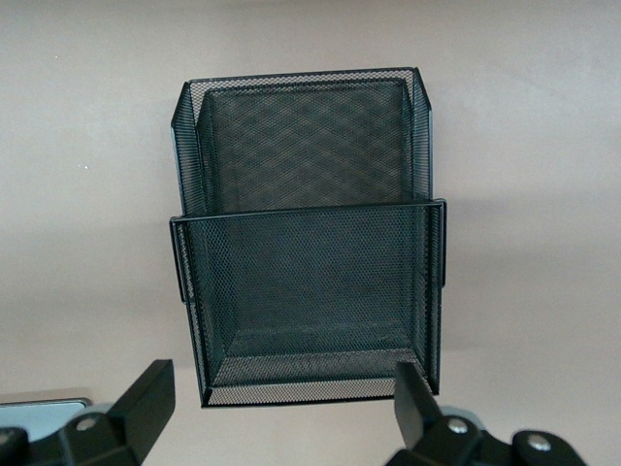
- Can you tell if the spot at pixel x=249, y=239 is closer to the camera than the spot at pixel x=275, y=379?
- Nope.
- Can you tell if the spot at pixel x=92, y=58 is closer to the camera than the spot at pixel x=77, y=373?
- Yep.
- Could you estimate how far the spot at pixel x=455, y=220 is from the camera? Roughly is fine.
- ~19 inches.
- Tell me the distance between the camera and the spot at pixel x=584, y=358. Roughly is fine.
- ~21 inches.
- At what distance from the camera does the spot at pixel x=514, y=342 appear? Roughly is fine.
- ~21 inches.
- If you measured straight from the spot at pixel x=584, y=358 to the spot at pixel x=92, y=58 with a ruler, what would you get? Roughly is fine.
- ~31 inches.
